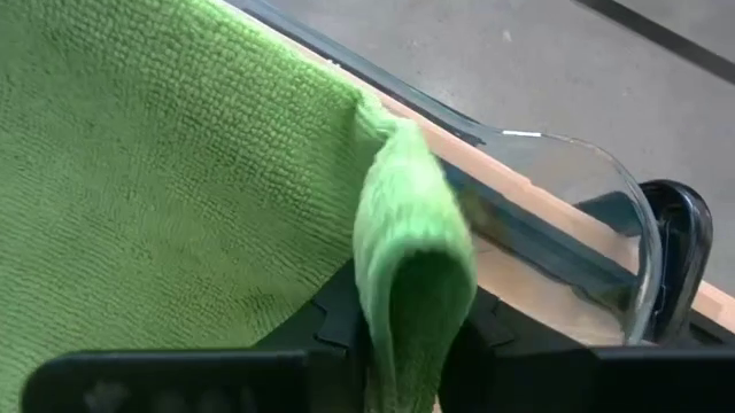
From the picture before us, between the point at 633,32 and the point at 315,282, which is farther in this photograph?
the point at 633,32

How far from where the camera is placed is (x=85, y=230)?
0.422 ft

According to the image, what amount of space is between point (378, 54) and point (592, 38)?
2.329 feet

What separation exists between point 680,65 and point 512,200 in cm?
146.5

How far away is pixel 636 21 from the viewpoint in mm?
1234

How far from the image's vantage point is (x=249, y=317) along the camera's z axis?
132 mm

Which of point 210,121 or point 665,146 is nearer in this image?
point 210,121

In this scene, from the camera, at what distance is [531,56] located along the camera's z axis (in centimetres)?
119.2

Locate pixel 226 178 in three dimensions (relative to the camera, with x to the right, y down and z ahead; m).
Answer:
(-0.044, -0.009, 0.119)

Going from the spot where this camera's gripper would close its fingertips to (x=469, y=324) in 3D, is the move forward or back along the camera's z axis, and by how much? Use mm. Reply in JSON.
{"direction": "back", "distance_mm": 40}

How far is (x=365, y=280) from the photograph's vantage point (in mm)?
70

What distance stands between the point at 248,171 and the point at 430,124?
0.372 ft

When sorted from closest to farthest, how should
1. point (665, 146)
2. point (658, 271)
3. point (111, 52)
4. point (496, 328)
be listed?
1. point (496, 328)
2. point (111, 52)
3. point (658, 271)
4. point (665, 146)

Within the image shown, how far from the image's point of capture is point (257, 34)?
108 mm

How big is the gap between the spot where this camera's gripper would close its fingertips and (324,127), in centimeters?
4.8

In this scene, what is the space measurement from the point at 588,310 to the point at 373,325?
175 millimetres

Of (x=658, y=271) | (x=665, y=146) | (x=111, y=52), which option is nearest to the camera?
(x=111, y=52)

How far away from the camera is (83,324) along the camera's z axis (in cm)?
12.8

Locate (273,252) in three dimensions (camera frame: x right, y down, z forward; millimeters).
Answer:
(-30, 16, 125)

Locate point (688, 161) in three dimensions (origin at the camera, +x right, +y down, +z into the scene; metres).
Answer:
(0.995, -0.135, 1.134)

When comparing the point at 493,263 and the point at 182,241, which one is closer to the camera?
the point at 182,241

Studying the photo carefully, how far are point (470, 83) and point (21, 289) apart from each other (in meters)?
1.20

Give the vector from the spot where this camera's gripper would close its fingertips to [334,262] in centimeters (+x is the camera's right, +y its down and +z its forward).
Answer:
(-2.0, 0.0, 1.1)

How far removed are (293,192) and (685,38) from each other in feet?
5.40

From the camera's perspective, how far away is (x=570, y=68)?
1187 mm

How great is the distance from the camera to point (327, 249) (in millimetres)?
121

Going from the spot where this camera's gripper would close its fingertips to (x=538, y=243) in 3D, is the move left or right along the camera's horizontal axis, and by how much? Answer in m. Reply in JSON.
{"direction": "right", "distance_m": 0.078}
